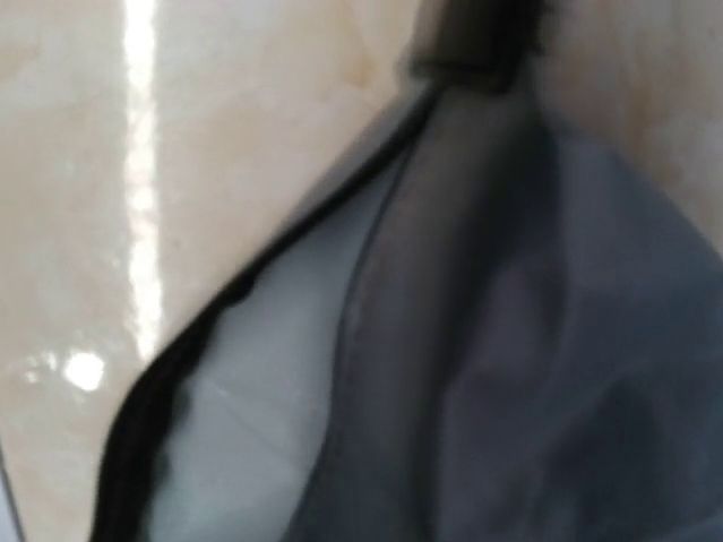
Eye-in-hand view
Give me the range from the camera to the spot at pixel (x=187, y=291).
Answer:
11.8cm
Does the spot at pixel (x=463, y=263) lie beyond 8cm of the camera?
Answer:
yes
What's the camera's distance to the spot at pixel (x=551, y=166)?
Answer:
11.5cm
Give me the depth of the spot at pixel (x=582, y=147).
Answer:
11.4cm
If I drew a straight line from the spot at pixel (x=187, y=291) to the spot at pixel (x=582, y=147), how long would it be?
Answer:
8.8cm
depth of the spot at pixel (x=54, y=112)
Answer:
10.5cm
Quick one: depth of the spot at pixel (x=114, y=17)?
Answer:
10.0cm
